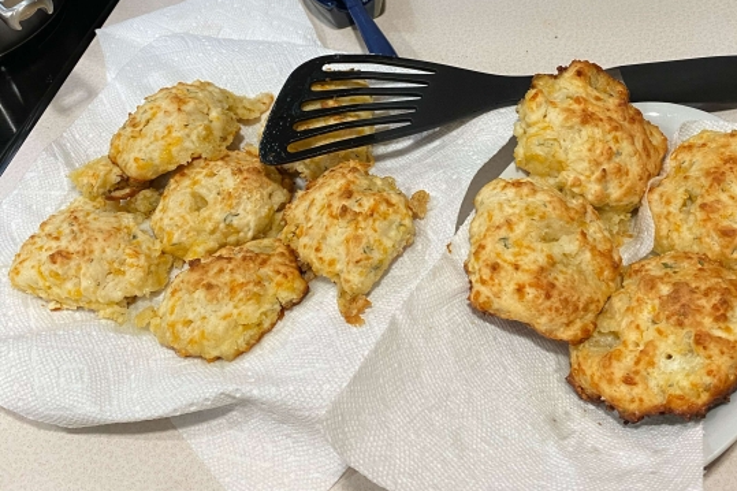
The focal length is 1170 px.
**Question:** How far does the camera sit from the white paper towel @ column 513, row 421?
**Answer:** Its depth is about 0.586 m.

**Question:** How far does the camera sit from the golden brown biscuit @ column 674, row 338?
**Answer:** Its depth is about 0.573 m.

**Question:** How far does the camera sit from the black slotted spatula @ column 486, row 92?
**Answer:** Its depth is about 0.719 m.

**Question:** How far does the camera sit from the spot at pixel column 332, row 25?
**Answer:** Its depth is about 0.853 m.

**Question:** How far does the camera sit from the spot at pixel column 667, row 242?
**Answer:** Its depth is about 0.628 m.

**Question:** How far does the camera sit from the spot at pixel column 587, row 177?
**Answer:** Its depth is about 0.647 m.

